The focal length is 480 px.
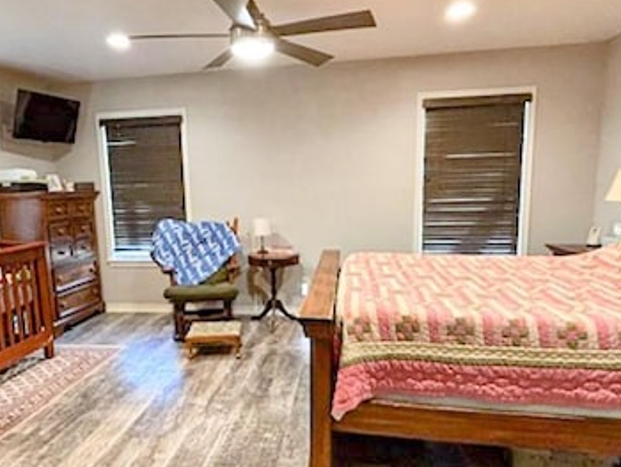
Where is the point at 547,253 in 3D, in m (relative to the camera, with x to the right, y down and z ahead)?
(2.14, 0.20, 4.67)

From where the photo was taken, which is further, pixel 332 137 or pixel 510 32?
pixel 332 137

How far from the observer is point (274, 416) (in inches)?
108

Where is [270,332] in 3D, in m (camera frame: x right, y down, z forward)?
(-0.39, 0.91, 4.30)

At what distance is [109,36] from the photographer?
3.50 metres

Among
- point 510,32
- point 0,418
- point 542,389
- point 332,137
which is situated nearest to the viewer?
point 542,389

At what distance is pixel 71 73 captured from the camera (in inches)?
179

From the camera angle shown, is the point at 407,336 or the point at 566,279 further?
the point at 566,279

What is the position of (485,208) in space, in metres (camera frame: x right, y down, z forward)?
(1.61, -0.22, 4.75)

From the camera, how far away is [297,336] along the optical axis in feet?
13.8

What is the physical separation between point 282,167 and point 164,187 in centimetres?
131

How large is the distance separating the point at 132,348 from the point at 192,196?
1.79 m

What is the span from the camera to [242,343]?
3963 mm

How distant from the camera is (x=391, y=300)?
7.11ft

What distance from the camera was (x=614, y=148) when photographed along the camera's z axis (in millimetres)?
4281

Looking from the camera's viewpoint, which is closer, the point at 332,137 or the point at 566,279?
the point at 566,279

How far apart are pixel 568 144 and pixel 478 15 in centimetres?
168

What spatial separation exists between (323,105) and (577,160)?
232 centimetres

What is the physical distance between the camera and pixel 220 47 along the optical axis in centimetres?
396

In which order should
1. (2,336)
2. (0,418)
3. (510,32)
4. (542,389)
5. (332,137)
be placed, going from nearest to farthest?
1. (542,389)
2. (0,418)
3. (2,336)
4. (510,32)
5. (332,137)

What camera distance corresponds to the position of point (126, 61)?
4.21 m

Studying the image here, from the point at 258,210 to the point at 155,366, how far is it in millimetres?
2020

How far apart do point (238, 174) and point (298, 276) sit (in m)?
1.21
